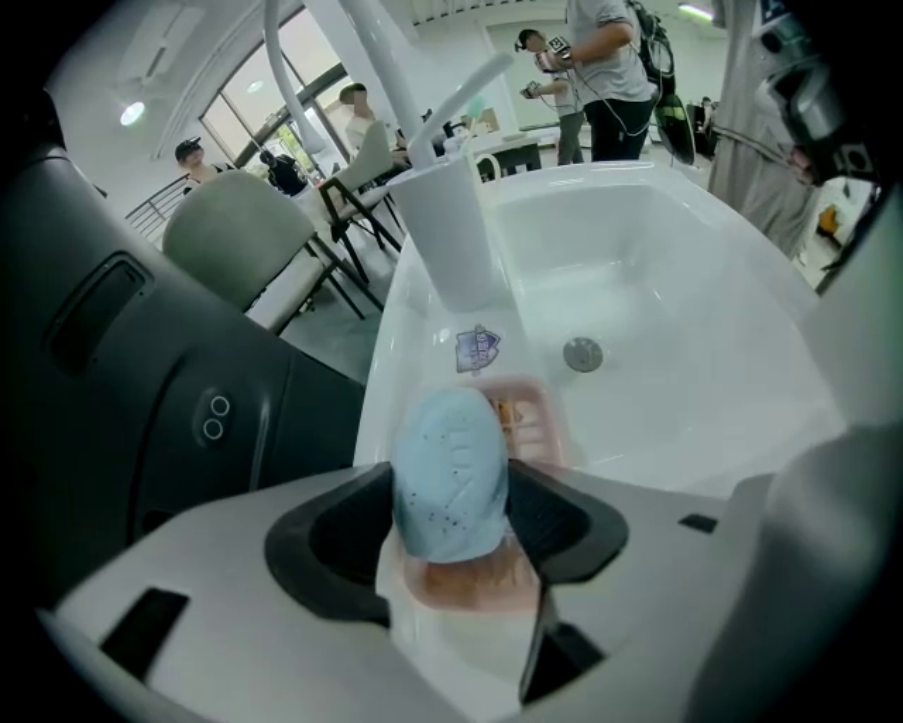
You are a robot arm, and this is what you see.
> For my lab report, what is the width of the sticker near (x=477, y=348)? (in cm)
I'd estimate 3.2 cm.
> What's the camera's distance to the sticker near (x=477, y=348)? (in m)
Roughly 0.160 m from the viewpoint.
